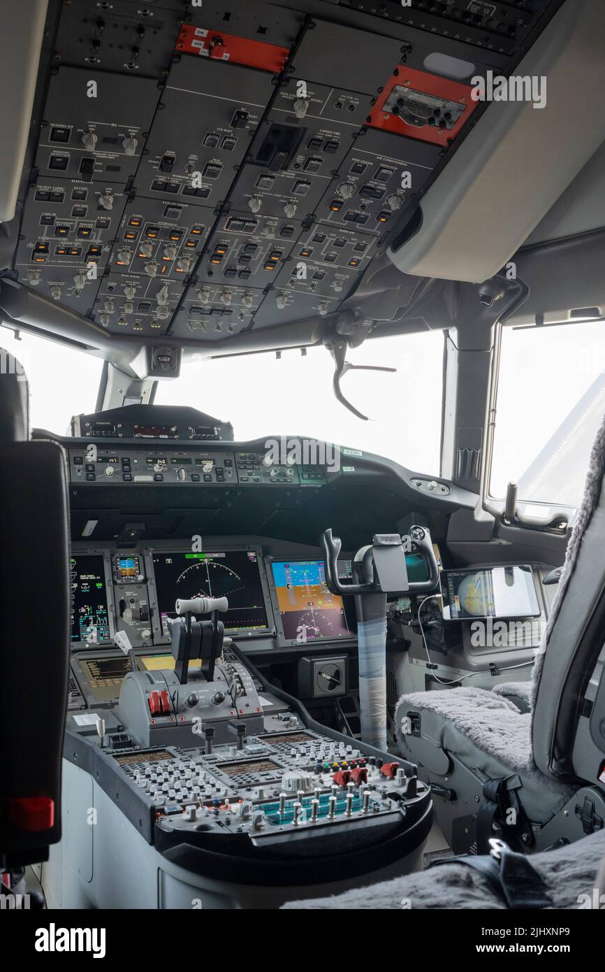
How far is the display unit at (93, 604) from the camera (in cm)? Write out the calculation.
Opposite edges: (90, 554), (91, 644)
Physical size ≈ 33.7 cm
Size in pixels = sqrt((91 - 90)^2 + (644 - 554)^2) = 90 px
Focal length ≈ 780 px
Distance from the camera = focal length * physical size / size in pixels = 780 * 33.7 / 90 = 292.1 cm
